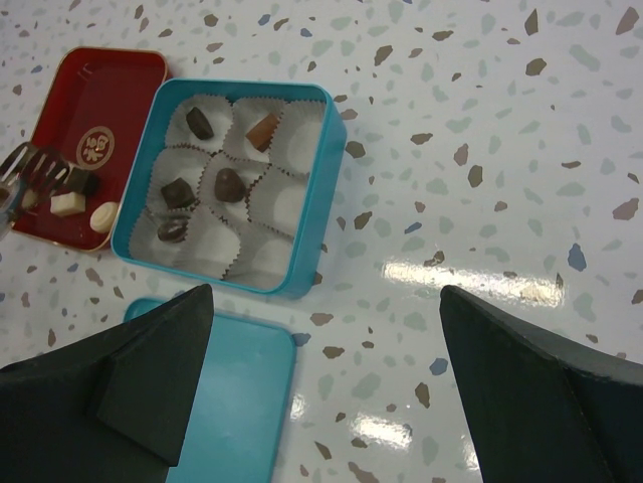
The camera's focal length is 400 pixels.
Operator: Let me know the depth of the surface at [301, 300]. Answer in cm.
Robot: 36.2 cm.
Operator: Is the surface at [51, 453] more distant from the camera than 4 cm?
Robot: Yes.
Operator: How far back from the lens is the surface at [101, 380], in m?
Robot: 0.077 m.
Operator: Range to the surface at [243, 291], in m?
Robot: 0.379 m.
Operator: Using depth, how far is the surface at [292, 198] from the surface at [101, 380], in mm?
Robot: 310 mm.
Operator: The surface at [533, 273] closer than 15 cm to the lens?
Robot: No.
